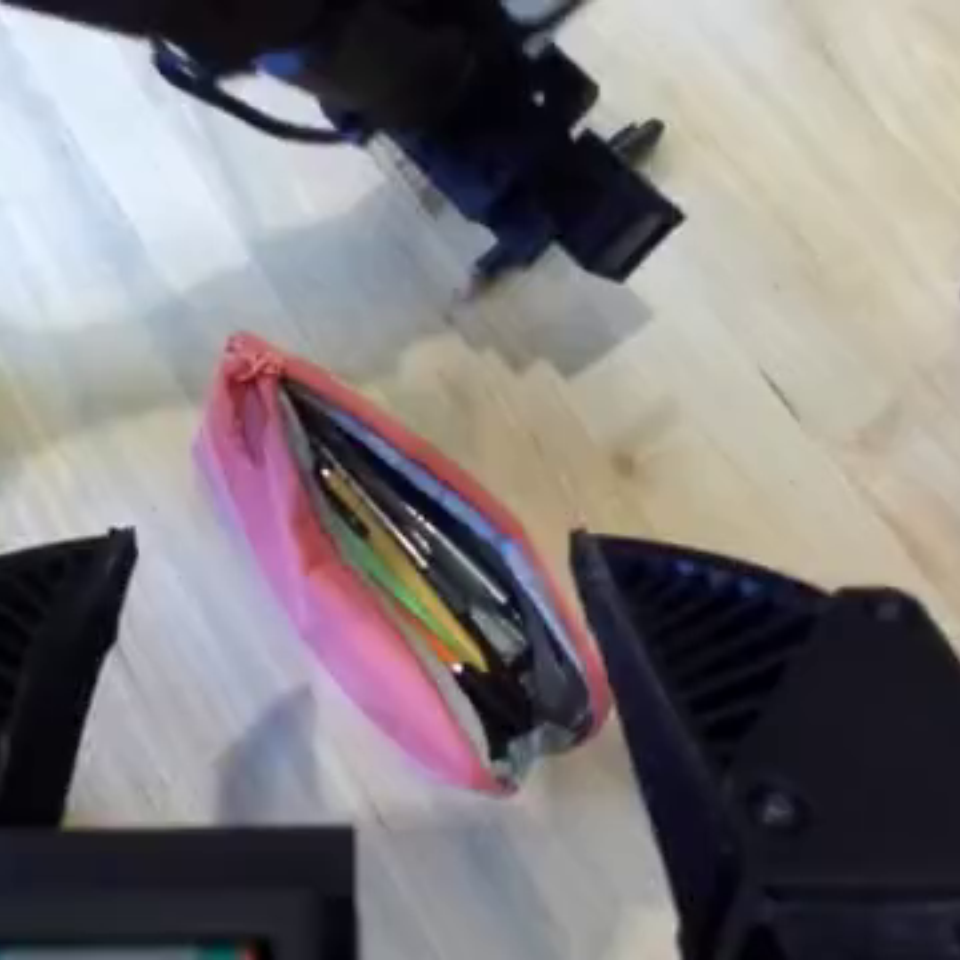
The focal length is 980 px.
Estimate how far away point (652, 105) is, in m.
0.525
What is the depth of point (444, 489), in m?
0.397
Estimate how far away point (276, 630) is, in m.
0.466
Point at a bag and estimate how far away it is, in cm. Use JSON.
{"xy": [452, 644], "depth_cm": 42.2}
